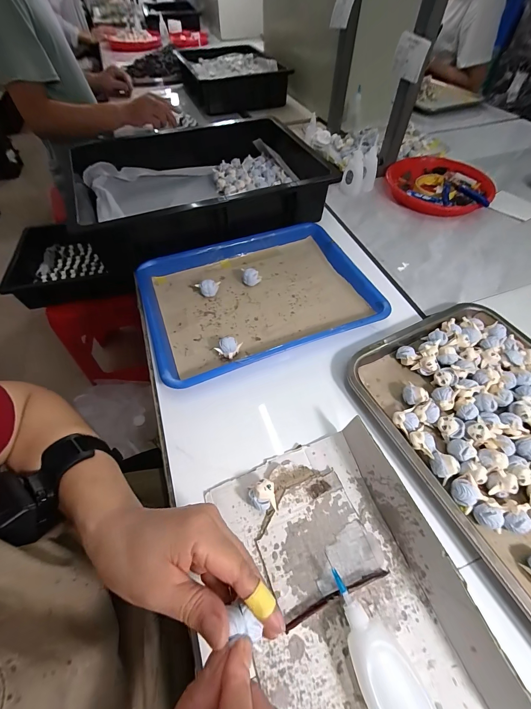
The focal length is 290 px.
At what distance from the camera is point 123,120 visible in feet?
3.975

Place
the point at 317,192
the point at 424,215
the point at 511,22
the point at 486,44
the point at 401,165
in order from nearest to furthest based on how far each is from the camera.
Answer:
the point at 317,192 < the point at 424,215 < the point at 401,165 < the point at 486,44 < the point at 511,22

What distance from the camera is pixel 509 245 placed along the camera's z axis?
50.5 centimetres

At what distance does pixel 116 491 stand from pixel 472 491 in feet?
1.067

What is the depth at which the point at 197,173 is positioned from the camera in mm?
737

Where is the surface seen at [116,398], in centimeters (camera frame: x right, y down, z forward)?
(-56.3, 16.7, 107.7)

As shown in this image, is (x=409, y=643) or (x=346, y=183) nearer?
(x=409, y=643)

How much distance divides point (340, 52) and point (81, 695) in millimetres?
984

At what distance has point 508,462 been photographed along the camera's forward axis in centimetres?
29.0

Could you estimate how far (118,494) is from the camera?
9.30 inches

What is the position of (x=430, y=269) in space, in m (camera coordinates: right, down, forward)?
(0.279, -0.143, 0.481)

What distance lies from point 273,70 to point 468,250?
110.4 cm

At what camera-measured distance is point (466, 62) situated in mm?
964

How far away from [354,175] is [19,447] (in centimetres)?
70.1

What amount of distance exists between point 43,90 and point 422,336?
6.184 ft

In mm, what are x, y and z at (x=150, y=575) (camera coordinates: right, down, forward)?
(-73, 140, 180)

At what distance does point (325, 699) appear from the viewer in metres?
0.217

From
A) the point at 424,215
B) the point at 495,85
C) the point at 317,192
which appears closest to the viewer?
the point at 317,192

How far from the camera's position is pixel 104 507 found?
0.719 feet

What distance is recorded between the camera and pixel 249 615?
0.598 feet

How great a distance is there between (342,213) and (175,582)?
2.153ft

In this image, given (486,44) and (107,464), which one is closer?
(107,464)
